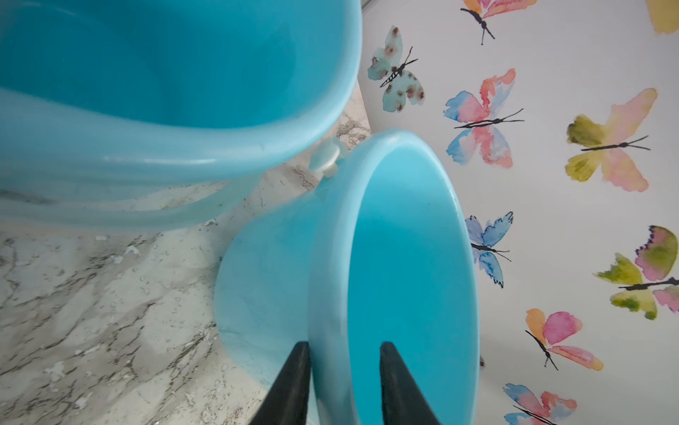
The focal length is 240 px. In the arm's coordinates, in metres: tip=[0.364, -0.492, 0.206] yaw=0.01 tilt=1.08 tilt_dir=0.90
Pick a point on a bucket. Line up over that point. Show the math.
Bucket: pixel (111, 123)
Going straight down, the gripper lands at: (188, 319)
Gap right in the picture ≈ -0.079 m
Gap up in the picture ≈ 0.055 m
Picture right, in the arm's axes = (cos(yaw), sin(yaw)) = (cos(0.01), sin(0.01)) = (1.000, 0.010)
Picture up, in the arm's axes = (-sin(yaw), cos(yaw)) = (-0.010, 1.000)
Move = gap right × picture right + gap up × picture up = -0.079 × (1.000, 0.010) + 0.055 × (-0.010, 1.000) = (-0.080, 0.054) m
Target = tip + move = (0.364, -0.492) + (-0.080, 0.054) = (0.284, -0.438) m
Distance to move = √((-0.080)² + 0.054²) = 0.097 m
Lined up before moving (within 0.02 m)? 0.097 ≥ 0.02, so no
